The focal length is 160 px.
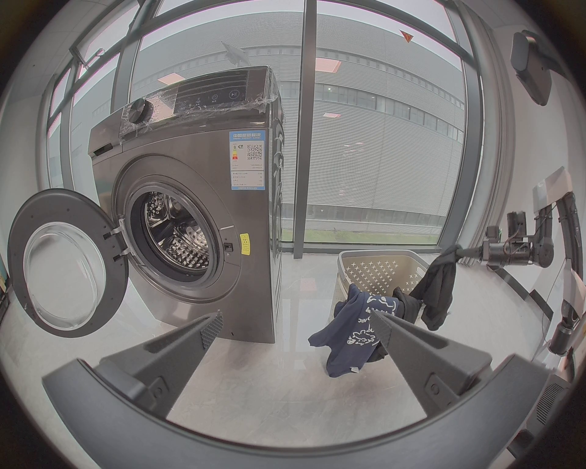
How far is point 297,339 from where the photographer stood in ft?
1.926

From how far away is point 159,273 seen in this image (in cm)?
41.4

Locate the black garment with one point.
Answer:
[440, 293]

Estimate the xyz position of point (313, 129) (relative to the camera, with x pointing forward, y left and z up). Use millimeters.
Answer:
(884, -130, 659)

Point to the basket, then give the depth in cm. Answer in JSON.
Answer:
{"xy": [379, 272], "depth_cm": 63.1}

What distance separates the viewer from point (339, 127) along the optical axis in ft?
2.862

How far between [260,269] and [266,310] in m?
0.163

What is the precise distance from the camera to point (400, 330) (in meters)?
0.063

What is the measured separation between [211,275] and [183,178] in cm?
25.8

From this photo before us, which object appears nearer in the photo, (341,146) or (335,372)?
(335,372)

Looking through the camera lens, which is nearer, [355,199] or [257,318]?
[257,318]

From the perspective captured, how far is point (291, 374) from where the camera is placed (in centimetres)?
45.6

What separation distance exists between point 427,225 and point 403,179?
565 millimetres

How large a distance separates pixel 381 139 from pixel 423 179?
1.655 feet

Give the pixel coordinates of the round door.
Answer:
[61,262]

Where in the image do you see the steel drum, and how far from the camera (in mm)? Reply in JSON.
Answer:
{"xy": [173, 232], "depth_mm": 643}

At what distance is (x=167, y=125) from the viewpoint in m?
0.225

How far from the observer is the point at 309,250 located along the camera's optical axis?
118.5 cm

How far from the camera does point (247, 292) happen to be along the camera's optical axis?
1.350 feet

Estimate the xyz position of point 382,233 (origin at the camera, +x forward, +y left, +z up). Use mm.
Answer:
(1244, -759, 1)

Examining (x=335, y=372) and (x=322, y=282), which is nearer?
(x=335, y=372)
